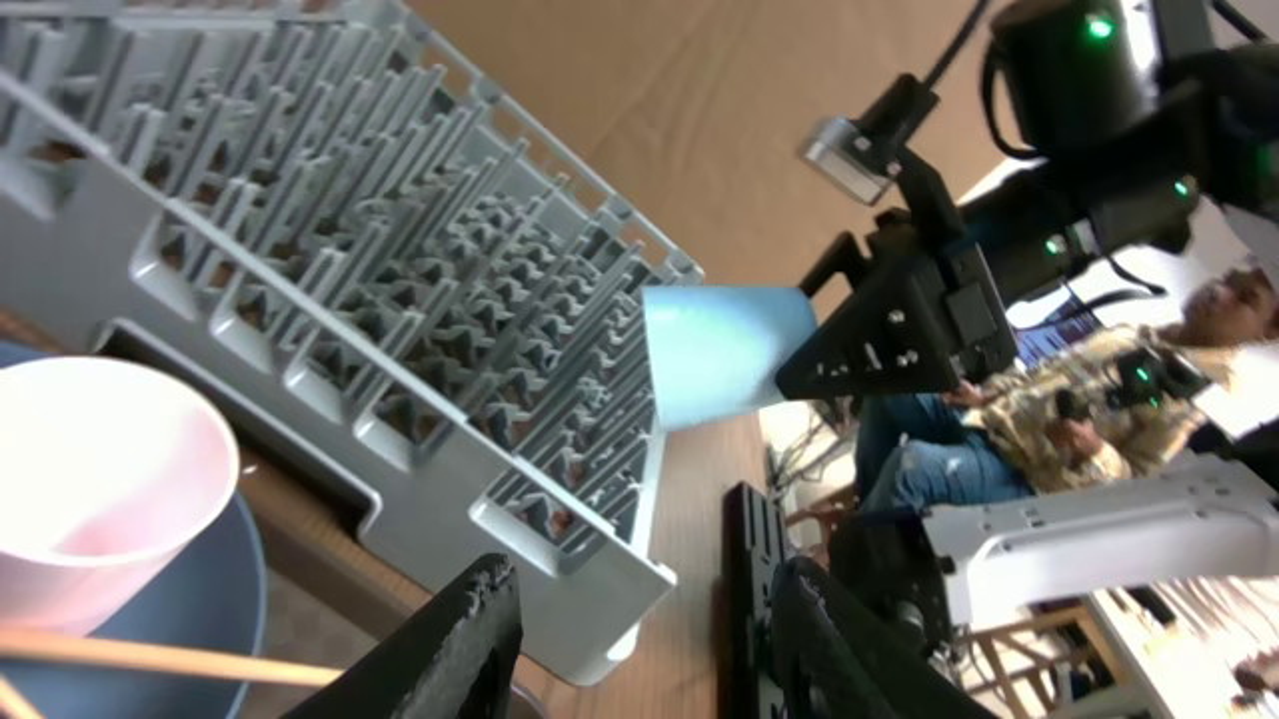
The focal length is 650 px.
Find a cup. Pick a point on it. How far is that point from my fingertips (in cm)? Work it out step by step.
Where the fingertips would meet: at (637, 589), depth ≈ 9.5 cm
Cup: at (116, 442), depth ≈ 22.5 cm
Forward = object depth - fingertip depth = 22.5 - 9.5 = 13.0 cm
Right of the fingertips ≈ -18.4 cm
Down from the fingertips ≈ -0.5 cm
Distance = √(forward² + right² + down²) = √(13.0² + (-18.4)² + (-0.5)²) = 22.5 cm
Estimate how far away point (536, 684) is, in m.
0.357
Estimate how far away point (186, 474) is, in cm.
22.6
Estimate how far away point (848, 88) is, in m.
0.818
